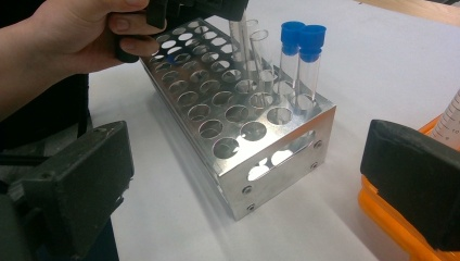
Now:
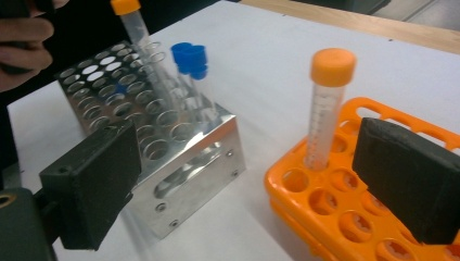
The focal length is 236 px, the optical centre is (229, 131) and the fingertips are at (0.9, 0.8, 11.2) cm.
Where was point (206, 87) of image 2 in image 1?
[316, 71]
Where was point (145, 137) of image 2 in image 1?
[239, 117]
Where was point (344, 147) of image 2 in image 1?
out of view
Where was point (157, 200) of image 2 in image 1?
[247, 182]
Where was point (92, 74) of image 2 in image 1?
[172, 49]
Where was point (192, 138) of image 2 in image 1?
[290, 123]
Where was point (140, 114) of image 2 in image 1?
[230, 93]
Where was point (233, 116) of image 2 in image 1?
[334, 106]
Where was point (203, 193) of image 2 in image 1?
[283, 181]
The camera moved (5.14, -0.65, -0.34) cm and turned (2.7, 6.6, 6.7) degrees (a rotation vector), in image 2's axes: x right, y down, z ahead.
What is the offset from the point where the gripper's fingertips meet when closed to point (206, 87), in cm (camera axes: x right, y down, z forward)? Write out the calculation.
Same point in image 1: (316, 71)
Lens distortion: small
Corrected for the turn = (316, 71) rotated by (-2.7, -6.6, -6.7) degrees = (279, 77)
Shift in x = 279 - 206 = 73 px
Pixels from centre = 279 - 229 = 50 px
Depth = (focal length × move right - pixels from centre × move ahead) / shift = (236 × 5.14 - 50 × (-0.34)) / 73 = (1213.04 - (-17)) / 73 = 1230.04 / 73 = 16.8 cm
Right of the camera = (x - centre x) × depth / focal length = (206 - 229) × 16.8 / 236 = -1.6 cm
Down from the camera = (y - centre y) × depth / focal length = (87 - 131) × 16.8 / 236 = -3.1 cm
Offset = (right, down, depth) - fingertips = (-1.6, -3.1, 16.8) - (0.9, 0.8, 11.2) = (-2.5, -3.9, 5.6) cm
Between the fingers? no
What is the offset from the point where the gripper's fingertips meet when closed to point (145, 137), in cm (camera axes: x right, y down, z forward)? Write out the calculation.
Same point in image 1: (239, 117)
Lens distortion: small
Corrected for the turn = (239, 117) rotated by (-2.7, -6.6, -6.7) degrees = (211, 129)
Shift in x = 211 - 145 = 66 px
Pixels from centre = 211 - 229 = -18 px
Depth = (focal length × move right - pixels from centre × move ahead) / shift = (236 × 5.14 - (-18) × (-0.34)) / 66 = (1213.04 - 6.12) / 66 = 1206.92 / 66 = 18.3 cm
Right of the camera = (x - centre x) × depth / focal length = (145 - 229) × 18.3 / 236 = -6.5 cm
Down from the camera = (y - centre y) × depth / focal length = (137 - 131) × 18.3 / 236 = 0.5 cm
Offset = (right, down, depth) - fingertips = (-6.5, 0.5, 18.3) - (0.9, 0.8, 11.2) = (-7.4, -0.3, 7.1) cm
Between the fingers? no
